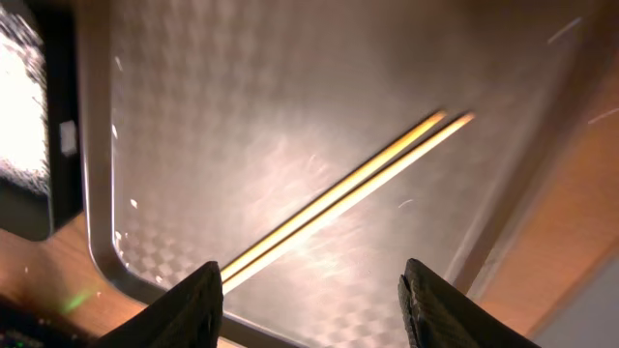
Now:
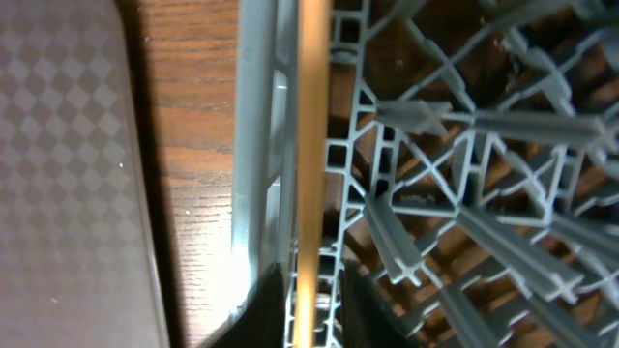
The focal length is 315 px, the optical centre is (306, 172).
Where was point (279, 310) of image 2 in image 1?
on the gripper
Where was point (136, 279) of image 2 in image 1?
[486, 173]
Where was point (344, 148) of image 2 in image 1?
out of view
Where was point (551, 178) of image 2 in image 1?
out of view
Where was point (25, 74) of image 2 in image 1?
out of view
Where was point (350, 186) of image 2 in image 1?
out of view
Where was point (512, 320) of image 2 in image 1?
out of view
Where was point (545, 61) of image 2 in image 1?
out of view
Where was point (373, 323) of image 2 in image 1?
on the gripper
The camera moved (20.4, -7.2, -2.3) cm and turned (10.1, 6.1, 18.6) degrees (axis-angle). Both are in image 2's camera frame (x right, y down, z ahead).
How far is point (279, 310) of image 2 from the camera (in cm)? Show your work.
Match in image 1: it moves with the camera, so can't triangulate
Depth by eye ~ 6.7 cm
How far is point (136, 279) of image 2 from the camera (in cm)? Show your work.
Match in image 1: (486, 173)
Lens distortion: small
Without the rotation = (486, 173) rotated by (-10.1, -6.1, -18.6) degrees = (445, 177)
Parallax in x = 445 - 136 = 309 px
Pixels from centre = 445 - 306 = 139 px
Depth = (focal length * move right - pixels from centre * move ahead) / parallax = (315 * 20.4 - 139 * (-2.3)) / 309 = (6426 - (-319.7)) / 309 = 6745.7 / 309 = 21.8 cm
